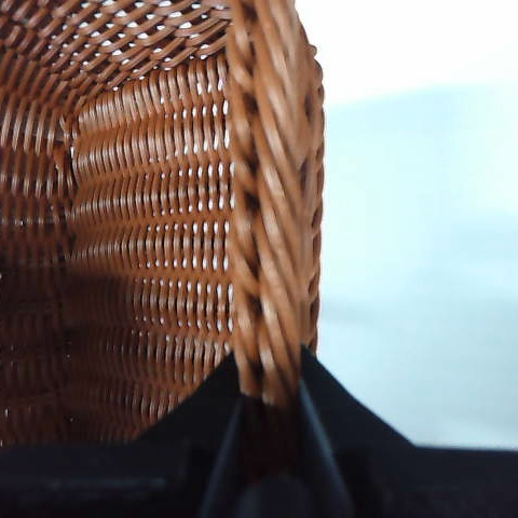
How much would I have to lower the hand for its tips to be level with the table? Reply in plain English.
The tips are 167 mm up.
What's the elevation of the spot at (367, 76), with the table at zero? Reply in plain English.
It's 0 mm up.
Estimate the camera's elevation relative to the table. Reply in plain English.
The camera is at 286 mm.
